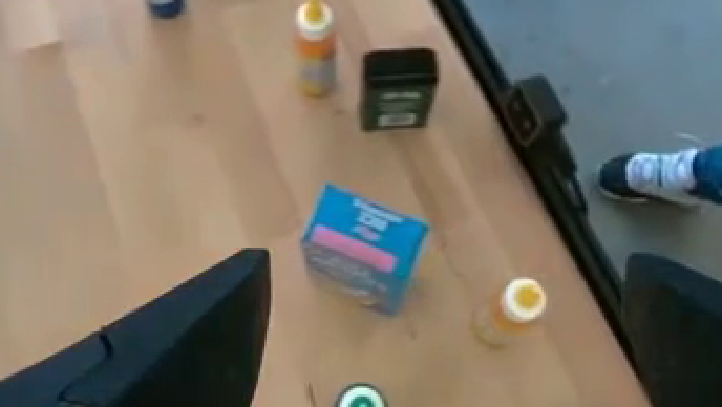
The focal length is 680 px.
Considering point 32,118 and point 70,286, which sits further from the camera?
point 32,118

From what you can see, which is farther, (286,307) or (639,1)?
(639,1)

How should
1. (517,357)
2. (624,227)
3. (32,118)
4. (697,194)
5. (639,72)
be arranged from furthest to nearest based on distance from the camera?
(639,72), (624,227), (697,194), (32,118), (517,357)

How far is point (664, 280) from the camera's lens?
0.305ft

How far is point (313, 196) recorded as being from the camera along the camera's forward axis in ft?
1.857

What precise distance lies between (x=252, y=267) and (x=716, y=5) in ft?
6.189

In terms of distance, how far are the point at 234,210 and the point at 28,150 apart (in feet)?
0.593

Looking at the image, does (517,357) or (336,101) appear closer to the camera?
(517,357)

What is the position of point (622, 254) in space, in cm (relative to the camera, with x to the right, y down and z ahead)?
(55.6, 10.8, 143.3)

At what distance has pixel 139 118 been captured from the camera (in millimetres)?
583

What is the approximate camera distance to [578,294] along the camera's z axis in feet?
1.795

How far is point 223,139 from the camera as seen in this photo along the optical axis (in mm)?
580

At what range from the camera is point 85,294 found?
1.740ft

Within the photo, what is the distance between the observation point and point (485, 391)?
1.698ft

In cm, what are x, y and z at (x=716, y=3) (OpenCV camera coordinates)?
(90.7, -51.0, 166.6)

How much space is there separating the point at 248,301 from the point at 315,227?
0.333 meters

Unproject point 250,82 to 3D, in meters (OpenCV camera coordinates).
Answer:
(-0.097, -0.107, 0.600)

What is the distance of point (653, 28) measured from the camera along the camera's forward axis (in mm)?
1635

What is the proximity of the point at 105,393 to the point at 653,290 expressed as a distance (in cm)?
7.2

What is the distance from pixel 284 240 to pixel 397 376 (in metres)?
0.139

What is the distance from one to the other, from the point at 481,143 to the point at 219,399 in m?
0.523

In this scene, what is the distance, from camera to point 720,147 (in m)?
1.232

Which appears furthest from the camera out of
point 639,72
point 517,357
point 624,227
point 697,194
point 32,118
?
point 639,72
